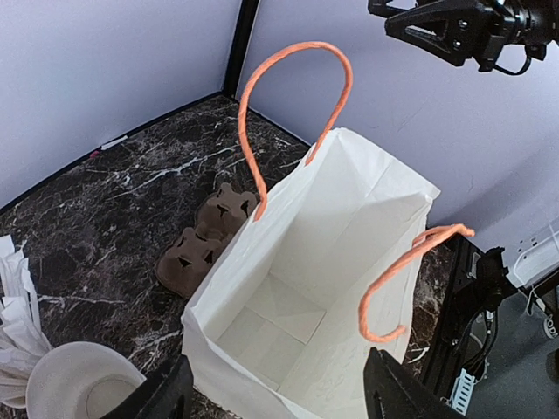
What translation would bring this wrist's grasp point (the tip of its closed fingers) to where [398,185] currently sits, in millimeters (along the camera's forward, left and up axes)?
(167, -114, 77)

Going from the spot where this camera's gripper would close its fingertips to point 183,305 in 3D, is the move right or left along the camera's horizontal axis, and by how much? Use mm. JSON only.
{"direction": "left", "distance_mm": 123}

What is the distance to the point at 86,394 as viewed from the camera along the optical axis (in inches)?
7.87

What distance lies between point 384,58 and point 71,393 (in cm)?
71.4

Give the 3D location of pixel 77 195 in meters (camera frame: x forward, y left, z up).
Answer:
(0.443, 0.336, 0.027)

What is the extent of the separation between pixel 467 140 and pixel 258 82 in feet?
1.774

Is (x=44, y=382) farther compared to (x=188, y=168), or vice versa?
(x=188, y=168)

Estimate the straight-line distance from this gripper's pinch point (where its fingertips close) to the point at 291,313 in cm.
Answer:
34.2

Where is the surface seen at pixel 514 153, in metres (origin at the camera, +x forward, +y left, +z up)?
(0.471, -0.503, 0.119)

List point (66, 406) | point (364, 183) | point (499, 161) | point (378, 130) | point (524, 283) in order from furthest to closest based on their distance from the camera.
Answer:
point (378, 130), point (499, 161), point (524, 283), point (364, 183), point (66, 406)

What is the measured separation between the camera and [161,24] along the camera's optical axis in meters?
0.482

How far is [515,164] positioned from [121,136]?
84.6 centimetres

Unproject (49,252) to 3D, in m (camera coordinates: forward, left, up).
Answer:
(0.367, 0.339, -0.064)

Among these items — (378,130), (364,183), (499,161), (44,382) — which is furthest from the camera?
(378,130)

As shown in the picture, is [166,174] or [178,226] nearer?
[178,226]

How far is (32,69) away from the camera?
1.056 feet

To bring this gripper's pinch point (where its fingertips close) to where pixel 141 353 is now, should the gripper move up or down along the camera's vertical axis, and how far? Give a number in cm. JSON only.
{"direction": "down", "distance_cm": 12.8}

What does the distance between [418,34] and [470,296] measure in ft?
1.502

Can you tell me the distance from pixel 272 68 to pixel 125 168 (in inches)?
17.49

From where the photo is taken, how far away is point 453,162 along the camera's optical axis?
1.872 ft

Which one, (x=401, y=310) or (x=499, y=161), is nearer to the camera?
(x=401, y=310)

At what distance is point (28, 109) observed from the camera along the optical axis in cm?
35.5

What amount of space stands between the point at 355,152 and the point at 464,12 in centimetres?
16.0

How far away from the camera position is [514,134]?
453 millimetres

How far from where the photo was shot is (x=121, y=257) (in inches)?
15.88

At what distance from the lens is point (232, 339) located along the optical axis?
37.5cm

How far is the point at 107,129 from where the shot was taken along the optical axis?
0.541 meters
